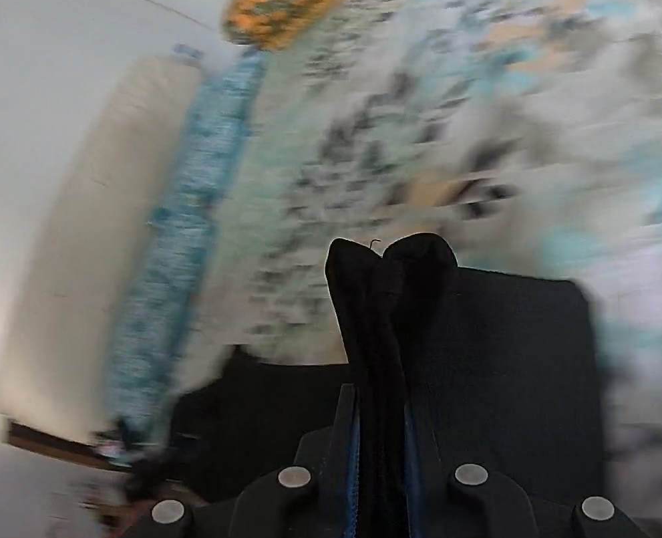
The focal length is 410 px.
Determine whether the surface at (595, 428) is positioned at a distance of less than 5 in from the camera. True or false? False.
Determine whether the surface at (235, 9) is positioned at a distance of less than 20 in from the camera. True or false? False.
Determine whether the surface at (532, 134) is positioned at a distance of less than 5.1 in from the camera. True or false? False.
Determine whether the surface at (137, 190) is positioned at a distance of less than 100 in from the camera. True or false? True.
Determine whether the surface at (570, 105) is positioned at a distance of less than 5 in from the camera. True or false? False.
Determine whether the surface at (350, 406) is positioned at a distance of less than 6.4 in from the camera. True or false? True.
